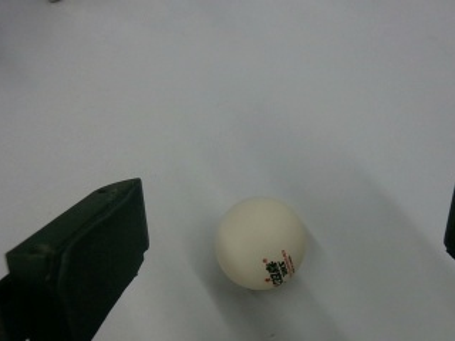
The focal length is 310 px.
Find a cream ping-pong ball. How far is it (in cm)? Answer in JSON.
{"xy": [260, 237], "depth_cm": 11.8}
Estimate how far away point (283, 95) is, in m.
0.200
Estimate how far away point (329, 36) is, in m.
0.231
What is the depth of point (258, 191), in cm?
16.7
